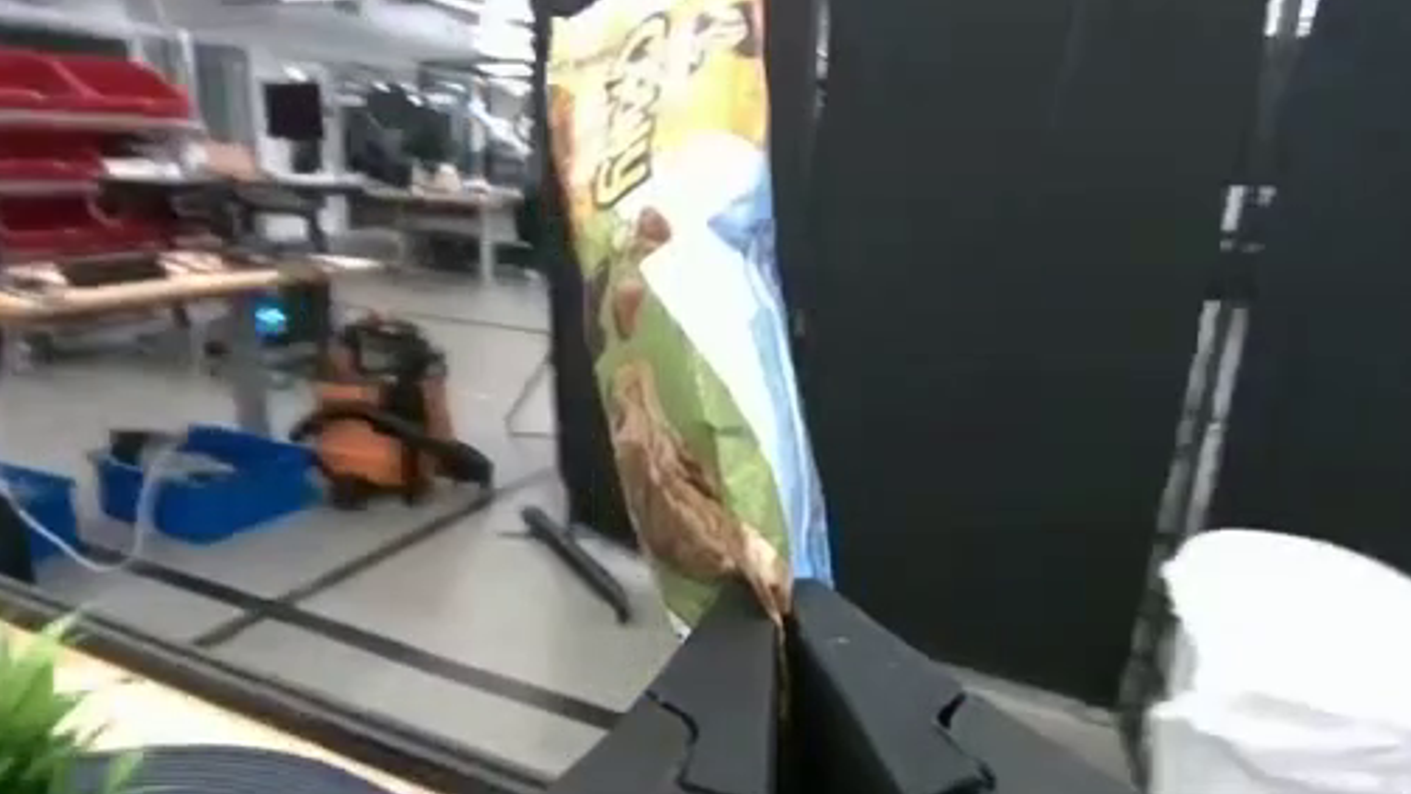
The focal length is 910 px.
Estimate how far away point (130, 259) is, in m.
2.557
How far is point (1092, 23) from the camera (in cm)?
170.1
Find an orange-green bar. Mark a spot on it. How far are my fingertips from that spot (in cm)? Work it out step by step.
Where the fingertips would meet: pixel (773, 614), depth ~ 10.9 cm
Orange-green bar: pixel (669, 284), depth ~ 11.2 cm
Ahead = object depth - fingertip depth = 11.2 - 10.9 = 0.3 cm
Right of the fingertips ~ -1.3 cm
Down from the fingertips ~ -4.0 cm
Distance = sqrt(ahead**2 + right**2 + down**2) = sqrt(0.3**2 + (-1.3)**2 + (-4.0)**2) = 4.2 cm
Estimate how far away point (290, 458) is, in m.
2.794
